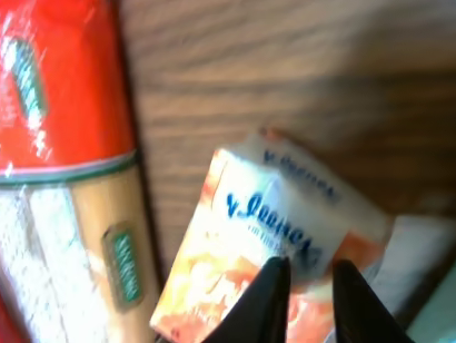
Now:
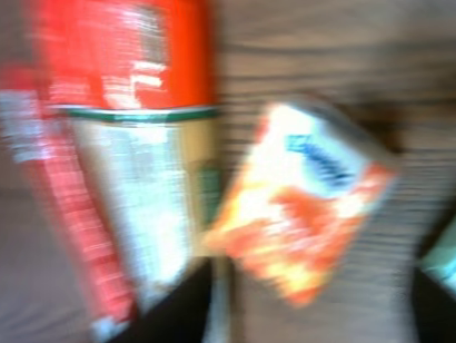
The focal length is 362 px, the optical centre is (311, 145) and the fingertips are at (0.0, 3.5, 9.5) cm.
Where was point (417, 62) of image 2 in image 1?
[378, 100]
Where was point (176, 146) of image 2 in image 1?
[76, 211]
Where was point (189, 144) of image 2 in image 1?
[95, 206]
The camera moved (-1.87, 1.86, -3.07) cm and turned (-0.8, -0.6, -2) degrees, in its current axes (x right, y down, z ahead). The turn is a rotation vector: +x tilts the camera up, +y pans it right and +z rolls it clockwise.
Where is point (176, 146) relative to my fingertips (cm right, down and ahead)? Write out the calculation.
In image 1: (76, 211)
Lens distortion: small
Corrected for the turn = (76, 211) rotated by (0.8, 0.6, 2) degrees = (80, 197)
Shift in x = 80 - 176 = -96 px
Pixels from centre = 80 - 311 = -231 px
Depth = (focal length * move right - pixels from centre * move ahead) / shift = (362 * (-1.87) - (-231) * (-3.07)) / (-96) = (-676.94 - 709.17) / (-96) = -1386.11 / (-96) = 14.4 cm
Right of the camera = (x - centre x) * depth / focal length = (176 - 311) * 14.4 / 362 = -5.4 cm
Down from the camera = (y - centre y) * depth / focal length = (146 - 145) * 14.4 / 362 = 0.0 cm
Offset = (right, down, depth) - fingertips = (-5.4, 0.0, 14.4) - (0.0, 3.5, 9.5) = (-5.4, -3.5, 4.9) cm
Would closing now pinch that exact spot? no
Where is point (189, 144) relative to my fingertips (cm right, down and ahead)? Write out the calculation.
In image 1: (95, 206)
Lens distortion: small
Corrected for the turn = (95, 206) rotated by (0.8, 0.6, 2) degrees = (99, 193)
Shift in x = 99 - 189 = -90 px
Pixels from centre = 99 - 311 = -212 px
Depth = (focal length * move right - pixels from centre * move ahead) / shift = (362 * (-1.87) - (-212) * (-3.07)) / (-90) = (-676.94 - 650.84) / (-90) = -1327.78 / (-90) = 14.8 cm
Right of the camera = (x - centre x) * depth / focal length = (189 - 311) * 14.8 / 362 = -5.0 cm
Down from the camera = (y - centre y) * depth / focal length = (144 - 145) * 14.8 / 362 = 0.0 cm
Offset = (right, down, depth) - fingertips = (-5.0, 0.0, 14.8) - (0.0, 3.5, 9.5) = (-5.0, -3.5, 5.3) cm
Would closing now pinch that exact spot? no
